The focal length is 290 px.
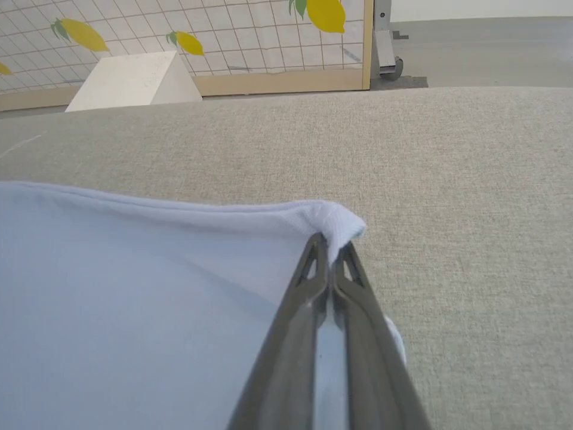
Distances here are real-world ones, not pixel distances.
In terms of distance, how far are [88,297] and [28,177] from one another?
0.158 metres

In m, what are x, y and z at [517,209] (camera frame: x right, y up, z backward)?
(0.151, 0.004, -0.176)

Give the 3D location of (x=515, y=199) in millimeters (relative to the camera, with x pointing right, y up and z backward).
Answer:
(153, 10, -180)

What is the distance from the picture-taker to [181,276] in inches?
7.29

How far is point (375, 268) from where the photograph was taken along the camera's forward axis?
17.2cm

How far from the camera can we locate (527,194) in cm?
18.0

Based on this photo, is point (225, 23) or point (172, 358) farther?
point (225, 23)

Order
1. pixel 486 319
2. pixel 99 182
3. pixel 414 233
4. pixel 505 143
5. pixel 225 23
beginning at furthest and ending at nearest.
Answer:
pixel 225 23 > pixel 99 182 > pixel 505 143 > pixel 414 233 > pixel 486 319

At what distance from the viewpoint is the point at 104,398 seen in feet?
0.533

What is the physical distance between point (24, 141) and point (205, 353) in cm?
30.1

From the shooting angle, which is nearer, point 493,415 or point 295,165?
point 493,415

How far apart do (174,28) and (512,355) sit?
0.859 metres

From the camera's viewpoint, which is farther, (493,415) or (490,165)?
(490,165)

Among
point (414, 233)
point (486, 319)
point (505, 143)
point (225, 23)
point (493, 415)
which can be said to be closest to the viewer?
point (493, 415)

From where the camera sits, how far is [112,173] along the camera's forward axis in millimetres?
255

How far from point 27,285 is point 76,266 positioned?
0.035 m

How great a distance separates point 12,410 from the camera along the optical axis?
16.8 centimetres

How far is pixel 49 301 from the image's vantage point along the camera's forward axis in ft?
0.637

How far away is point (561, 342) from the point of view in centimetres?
13.6

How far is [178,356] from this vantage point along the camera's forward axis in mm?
165

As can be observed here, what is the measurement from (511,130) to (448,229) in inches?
4.48

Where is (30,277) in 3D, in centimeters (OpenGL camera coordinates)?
(-16.6, -4.1, -20.4)

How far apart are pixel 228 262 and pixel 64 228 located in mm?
126
